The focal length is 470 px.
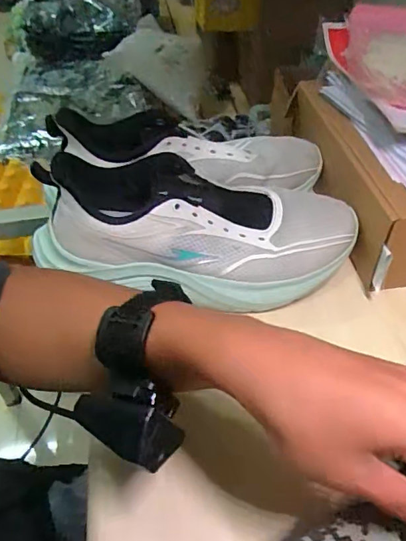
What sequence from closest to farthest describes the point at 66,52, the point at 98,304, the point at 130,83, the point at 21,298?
the point at 98,304 → the point at 21,298 → the point at 130,83 → the point at 66,52

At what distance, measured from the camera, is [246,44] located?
1.275 metres

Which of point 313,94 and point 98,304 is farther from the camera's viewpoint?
point 313,94

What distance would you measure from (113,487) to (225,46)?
4.114ft

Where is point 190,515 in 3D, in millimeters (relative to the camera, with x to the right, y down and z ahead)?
(-8, 157, 301)

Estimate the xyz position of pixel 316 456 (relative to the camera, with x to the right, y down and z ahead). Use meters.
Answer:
(0.052, 0.086, 0.215)

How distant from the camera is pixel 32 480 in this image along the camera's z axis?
48.9 centimetres

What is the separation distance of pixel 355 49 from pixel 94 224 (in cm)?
37.2

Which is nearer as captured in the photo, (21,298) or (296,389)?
(296,389)

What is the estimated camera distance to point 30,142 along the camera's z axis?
42.07 inches

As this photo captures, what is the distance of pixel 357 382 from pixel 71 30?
1536 mm

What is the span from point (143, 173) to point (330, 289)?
0.197m

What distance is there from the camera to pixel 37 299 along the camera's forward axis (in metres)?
0.322

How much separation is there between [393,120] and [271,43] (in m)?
0.973

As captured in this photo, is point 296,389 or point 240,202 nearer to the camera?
point 296,389

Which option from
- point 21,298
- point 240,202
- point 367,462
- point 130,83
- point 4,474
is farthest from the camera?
point 130,83

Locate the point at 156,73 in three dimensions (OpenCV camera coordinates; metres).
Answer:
(-0.126, -0.535, 1.282)

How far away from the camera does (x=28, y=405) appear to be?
1.222 meters

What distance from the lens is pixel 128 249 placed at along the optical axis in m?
0.380

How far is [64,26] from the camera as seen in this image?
1.458 meters

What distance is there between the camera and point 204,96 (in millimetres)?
1545

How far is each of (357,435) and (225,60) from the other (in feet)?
4.376

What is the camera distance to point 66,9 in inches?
57.50
